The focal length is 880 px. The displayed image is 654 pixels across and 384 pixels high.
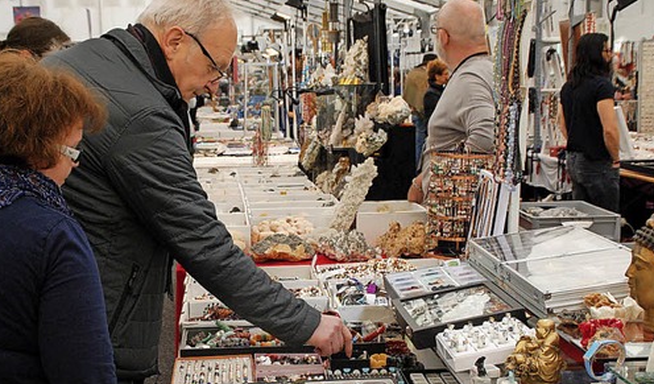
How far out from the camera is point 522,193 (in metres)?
8.85

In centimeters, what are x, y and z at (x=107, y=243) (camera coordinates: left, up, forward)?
(51, -12, 206)

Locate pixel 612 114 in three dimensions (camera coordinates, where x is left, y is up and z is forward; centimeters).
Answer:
(-182, 50, 564)

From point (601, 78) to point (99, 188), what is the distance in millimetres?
4361

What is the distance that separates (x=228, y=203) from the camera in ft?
18.0

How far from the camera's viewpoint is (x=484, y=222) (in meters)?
3.23

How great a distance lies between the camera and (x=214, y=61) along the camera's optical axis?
7.47ft

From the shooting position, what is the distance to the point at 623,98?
415 inches

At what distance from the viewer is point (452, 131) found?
158 inches

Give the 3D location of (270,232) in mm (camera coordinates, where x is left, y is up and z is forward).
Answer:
(279, -203, 4383)

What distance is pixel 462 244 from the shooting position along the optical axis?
153 inches

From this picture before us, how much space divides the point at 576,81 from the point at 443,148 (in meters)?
2.15

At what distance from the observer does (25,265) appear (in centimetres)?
146

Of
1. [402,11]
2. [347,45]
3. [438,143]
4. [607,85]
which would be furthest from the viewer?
[402,11]

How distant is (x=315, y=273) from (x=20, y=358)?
2.43m

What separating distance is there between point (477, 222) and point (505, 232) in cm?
20

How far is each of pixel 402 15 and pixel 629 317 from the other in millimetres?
18589

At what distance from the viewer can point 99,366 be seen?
1.55 m

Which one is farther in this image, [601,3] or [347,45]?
[601,3]

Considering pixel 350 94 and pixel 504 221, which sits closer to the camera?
pixel 504 221

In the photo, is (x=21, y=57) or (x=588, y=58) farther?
(x=588, y=58)

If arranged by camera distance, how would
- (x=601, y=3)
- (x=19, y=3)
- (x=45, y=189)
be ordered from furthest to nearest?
(x=19, y=3) → (x=601, y=3) → (x=45, y=189)

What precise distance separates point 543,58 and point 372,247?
214 inches
